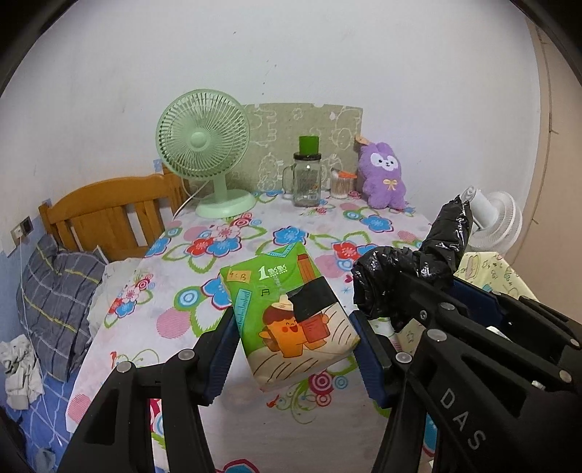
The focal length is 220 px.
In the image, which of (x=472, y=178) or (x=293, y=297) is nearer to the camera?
(x=293, y=297)

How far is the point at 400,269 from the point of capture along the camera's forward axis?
0.114 metres

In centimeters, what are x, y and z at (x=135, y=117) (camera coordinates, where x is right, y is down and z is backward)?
(-51.9, -45.0, -49.5)

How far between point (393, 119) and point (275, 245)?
56.3cm

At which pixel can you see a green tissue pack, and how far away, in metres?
(291, 317), 0.102 metres

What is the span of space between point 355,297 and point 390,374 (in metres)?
0.068

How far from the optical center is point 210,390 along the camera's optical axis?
0.064 meters

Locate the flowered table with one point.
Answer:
[225, 255]

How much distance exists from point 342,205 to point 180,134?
17.61 inches

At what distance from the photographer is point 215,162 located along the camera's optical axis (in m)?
0.435

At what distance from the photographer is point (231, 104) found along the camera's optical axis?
1.218 feet

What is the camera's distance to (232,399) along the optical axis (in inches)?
7.74

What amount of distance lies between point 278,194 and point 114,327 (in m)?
0.558

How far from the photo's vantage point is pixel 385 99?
0.533 m

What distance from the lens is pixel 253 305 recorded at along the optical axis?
0.105 metres

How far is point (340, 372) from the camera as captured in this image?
0.225m

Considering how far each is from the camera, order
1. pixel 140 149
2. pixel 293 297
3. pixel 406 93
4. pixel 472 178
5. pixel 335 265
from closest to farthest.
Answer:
pixel 293 297
pixel 335 265
pixel 406 93
pixel 140 149
pixel 472 178

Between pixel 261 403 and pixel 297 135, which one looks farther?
pixel 297 135

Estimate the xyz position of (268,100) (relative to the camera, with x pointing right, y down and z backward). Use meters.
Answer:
(-0.072, -0.446, -0.537)
